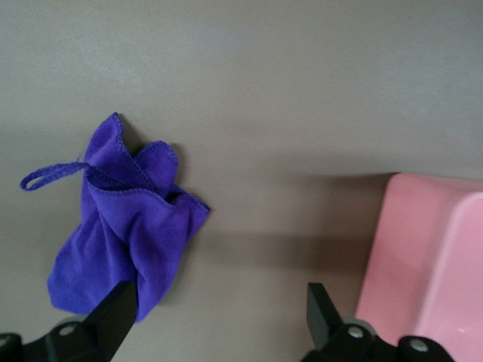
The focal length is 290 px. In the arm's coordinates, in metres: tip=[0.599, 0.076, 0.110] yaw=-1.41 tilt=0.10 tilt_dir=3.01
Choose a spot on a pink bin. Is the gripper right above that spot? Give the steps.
Pink bin: at (423, 286)
Where the gripper would land: (234, 219)
Offset right in the picture ≈ 0.127 m
Offset up in the picture ≈ -0.012 m
Picture right, in the arm's axes = (cos(yaw), sin(yaw)) = (cos(-1.41), sin(-1.41)) = (0.160, -0.987)
Picture up, in the arm's axes = (-sin(yaw), cos(yaw)) = (0.987, 0.160)
Move = offset right * picture right + offset up * picture up = 0.127 * (0.160, -0.987) + (-0.012) * (0.987, 0.160) = (0.008, -0.127) m
Target = tip + move = (0.599, 0.076) + (0.008, -0.127) = (0.607, -0.051) m
Distance to move = sqrt(0.008^2 + (-0.127)^2) = 0.127 m
Lined up (within 0.02 m)? 0.127 >= 0.02, so no
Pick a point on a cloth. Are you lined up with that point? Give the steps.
Cloth: at (139, 222)
Where the gripper would land: (234, 219)
Offset right in the picture ≈ -0.077 m
Offset up in the picture ≈ 0.010 m
Picture right, in the arm's axes = (cos(yaw), sin(yaw)) = (cos(-1.41), sin(-1.41)) = (0.160, -0.987)
Picture up, in the arm's axes = (-sin(yaw), cos(yaw)) = (0.987, 0.160)
Move = offset right * picture right + offset up * picture up = -0.077 * (0.160, -0.987) + 0.010 * (0.987, 0.160) = (-0.002, 0.078) m
Target = tip + move = (0.599, 0.076) + (-0.002, 0.078) = (0.597, 0.154) m
Distance to move = sqrt((-0.002)^2 + 0.078^2) = 0.078 m
Lined up (within 0.02 m)? 0.078 >= 0.02, so no
